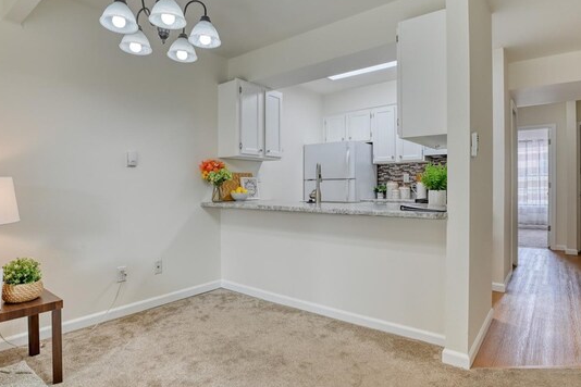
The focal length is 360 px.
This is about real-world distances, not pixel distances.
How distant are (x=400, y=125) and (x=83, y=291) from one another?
2646mm

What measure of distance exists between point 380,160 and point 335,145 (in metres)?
0.73

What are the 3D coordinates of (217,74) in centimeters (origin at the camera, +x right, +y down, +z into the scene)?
(-77, -126, 377)

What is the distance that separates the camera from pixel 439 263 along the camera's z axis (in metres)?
2.44

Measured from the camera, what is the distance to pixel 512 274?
4.48m

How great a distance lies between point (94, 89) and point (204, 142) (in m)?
1.13

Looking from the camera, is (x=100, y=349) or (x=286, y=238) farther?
(x=286, y=238)

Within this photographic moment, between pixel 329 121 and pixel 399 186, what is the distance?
5.17 ft

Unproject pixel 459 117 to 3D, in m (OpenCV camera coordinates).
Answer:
(0.97, -0.44, 2.09)

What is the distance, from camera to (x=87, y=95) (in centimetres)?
274

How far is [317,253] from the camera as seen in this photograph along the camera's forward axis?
308cm

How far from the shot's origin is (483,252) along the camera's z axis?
8.27ft

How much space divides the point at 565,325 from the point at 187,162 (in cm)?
344

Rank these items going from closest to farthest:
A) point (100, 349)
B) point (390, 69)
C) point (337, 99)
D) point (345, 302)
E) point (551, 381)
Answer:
point (551, 381) < point (100, 349) < point (345, 302) < point (390, 69) < point (337, 99)

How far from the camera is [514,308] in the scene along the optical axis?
129 inches

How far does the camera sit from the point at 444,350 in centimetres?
222

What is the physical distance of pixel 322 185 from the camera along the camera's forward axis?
5.45 m

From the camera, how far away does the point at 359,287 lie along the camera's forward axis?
111 inches

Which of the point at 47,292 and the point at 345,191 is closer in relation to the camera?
the point at 47,292

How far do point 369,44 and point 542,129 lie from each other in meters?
5.81

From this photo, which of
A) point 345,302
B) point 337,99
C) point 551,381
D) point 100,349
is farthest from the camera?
point 337,99

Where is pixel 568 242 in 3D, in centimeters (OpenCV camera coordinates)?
(439, 78, 586)
